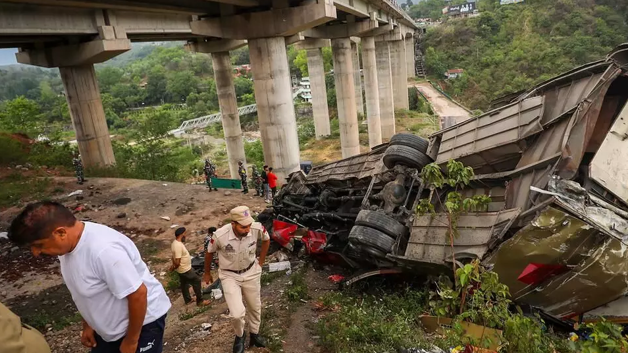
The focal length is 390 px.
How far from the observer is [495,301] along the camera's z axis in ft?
13.8

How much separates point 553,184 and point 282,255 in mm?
4615

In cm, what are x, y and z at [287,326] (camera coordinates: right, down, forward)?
(-30, 179, 473)

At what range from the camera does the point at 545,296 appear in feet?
14.7

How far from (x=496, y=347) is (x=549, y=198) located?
1.72m

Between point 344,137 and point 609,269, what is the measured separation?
18.7 m

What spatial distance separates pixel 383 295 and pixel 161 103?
65546 mm

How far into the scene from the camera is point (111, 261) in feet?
7.31

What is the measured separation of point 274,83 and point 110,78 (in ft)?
259

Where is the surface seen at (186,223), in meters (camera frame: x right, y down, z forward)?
(-3.45, 1.27, 10.77)

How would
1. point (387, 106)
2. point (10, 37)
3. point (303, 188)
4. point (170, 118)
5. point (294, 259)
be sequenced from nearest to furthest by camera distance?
1. point (294, 259)
2. point (303, 188)
3. point (10, 37)
4. point (170, 118)
5. point (387, 106)

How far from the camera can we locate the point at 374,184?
22.8ft

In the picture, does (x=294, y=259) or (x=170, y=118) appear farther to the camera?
(x=170, y=118)

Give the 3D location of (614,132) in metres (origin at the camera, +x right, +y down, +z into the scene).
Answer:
(3.84, -0.57, 4.82)

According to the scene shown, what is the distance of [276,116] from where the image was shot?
38.3 ft

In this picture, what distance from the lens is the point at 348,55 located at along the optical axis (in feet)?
68.3

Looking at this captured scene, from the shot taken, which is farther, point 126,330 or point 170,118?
point 170,118

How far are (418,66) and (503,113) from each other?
52281 mm

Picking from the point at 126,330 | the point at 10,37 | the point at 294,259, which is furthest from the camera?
the point at 10,37

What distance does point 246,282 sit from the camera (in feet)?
12.8

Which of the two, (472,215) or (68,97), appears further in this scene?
(68,97)

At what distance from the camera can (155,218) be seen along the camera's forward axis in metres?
11.4

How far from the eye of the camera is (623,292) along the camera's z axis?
411 cm
